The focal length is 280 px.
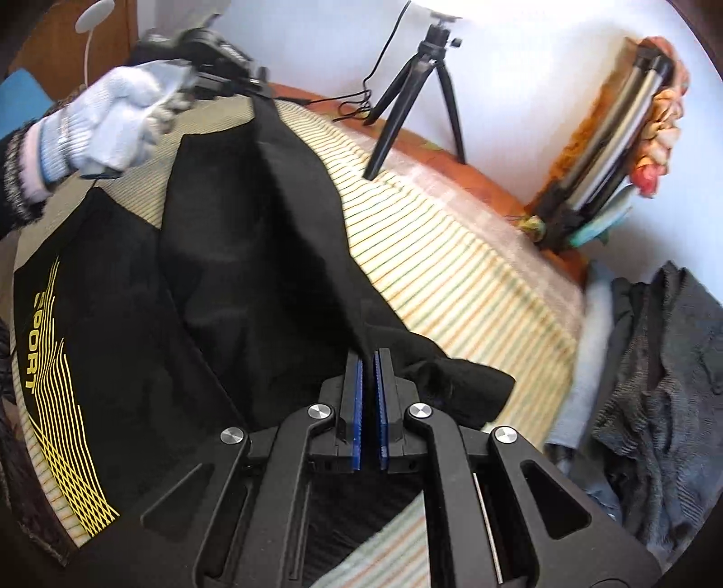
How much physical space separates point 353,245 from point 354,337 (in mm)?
114

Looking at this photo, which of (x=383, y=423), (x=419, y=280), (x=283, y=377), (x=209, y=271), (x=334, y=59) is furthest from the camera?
(x=334, y=59)

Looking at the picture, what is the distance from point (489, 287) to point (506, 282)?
21 mm

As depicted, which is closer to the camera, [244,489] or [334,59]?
[244,489]

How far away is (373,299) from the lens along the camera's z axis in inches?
7.25

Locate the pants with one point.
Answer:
[280, 253]

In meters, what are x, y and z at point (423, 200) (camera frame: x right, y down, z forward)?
(0.060, -0.095, 0.267)

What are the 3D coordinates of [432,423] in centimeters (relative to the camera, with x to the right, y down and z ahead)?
(1.9, 3.7, 7.2)

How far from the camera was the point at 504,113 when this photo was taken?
256 millimetres

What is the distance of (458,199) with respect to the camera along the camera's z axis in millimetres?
282

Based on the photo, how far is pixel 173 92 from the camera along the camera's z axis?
0.142 m

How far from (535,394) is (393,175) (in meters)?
0.254

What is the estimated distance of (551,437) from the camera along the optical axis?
0.146m

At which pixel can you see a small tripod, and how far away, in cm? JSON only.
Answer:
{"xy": [420, 76], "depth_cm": 22.3}

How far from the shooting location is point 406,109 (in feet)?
0.792

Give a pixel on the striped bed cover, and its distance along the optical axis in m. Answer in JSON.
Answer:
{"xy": [452, 253], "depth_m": 0.234}

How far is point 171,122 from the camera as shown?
16.5 centimetres

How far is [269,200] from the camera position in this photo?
0.757 ft

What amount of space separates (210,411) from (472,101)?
413 mm

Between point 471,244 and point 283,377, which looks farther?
point 471,244
